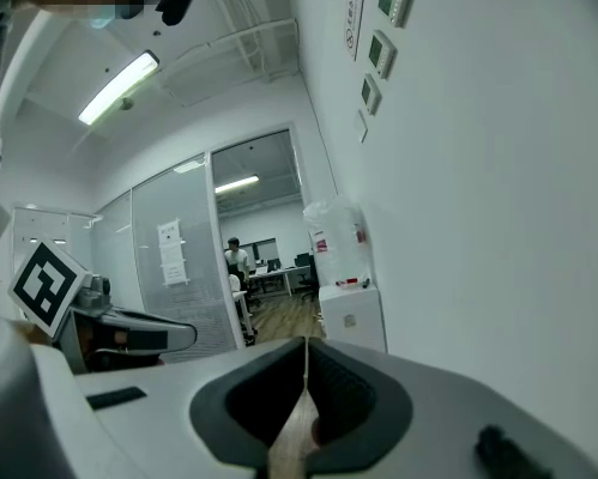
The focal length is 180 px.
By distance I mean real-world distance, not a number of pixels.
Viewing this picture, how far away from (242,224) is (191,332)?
14.717ft

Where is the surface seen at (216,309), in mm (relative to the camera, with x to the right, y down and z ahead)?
(-847, 705, 1679)

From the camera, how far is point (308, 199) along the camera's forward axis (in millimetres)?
1601

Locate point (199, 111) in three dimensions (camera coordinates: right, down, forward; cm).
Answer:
(-125.3, -161.5, 188.0)

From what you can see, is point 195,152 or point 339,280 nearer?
point 339,280

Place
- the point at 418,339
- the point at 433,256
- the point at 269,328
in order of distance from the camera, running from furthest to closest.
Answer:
the point at 269,328 → the point at 418,339 → the point at 433,256

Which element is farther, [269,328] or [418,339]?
[269,328]

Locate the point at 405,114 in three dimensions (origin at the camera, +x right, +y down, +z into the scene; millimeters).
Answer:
(222, -269, 308)

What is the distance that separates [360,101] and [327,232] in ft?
1.840

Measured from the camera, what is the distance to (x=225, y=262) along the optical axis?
5.659ft

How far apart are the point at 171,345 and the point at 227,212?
15.616 ft

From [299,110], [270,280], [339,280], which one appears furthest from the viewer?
[270,280]

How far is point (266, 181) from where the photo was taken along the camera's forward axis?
3.975m

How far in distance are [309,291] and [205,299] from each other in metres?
3.108

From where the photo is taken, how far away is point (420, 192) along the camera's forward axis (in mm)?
341

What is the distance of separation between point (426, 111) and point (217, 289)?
191.9cm

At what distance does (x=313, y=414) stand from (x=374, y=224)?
1275 millimetres

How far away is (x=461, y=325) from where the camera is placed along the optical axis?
0.800 ft

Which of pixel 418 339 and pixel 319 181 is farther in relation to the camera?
pixel 319 181

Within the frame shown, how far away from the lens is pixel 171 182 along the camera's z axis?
1.846m

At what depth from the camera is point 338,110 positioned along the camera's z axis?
0.797 meters

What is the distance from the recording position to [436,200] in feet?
0.952

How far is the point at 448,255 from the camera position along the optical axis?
0.914 ft
